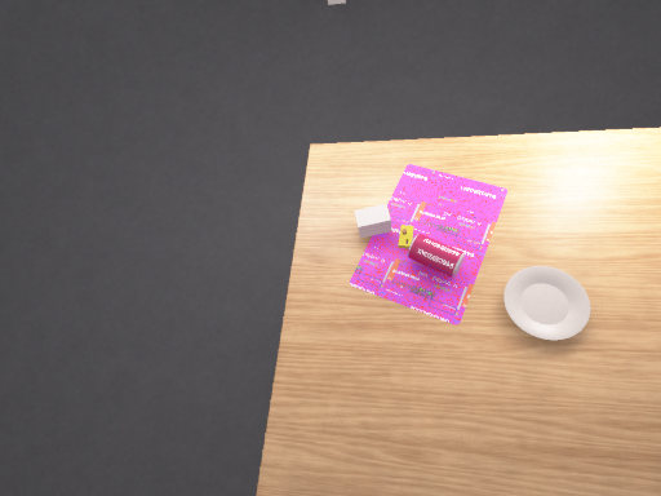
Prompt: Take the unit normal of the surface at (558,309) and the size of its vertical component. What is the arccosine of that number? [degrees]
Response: 0

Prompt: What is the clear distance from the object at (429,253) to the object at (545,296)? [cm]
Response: 10.8

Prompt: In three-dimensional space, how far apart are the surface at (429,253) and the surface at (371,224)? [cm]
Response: 16.6

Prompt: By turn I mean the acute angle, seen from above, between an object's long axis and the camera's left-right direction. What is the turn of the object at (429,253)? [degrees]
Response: 33

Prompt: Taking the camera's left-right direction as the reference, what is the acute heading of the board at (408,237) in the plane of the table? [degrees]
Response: 78

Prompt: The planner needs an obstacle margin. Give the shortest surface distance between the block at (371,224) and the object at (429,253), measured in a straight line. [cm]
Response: 7.7

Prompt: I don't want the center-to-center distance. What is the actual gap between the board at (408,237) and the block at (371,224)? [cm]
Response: 2.3

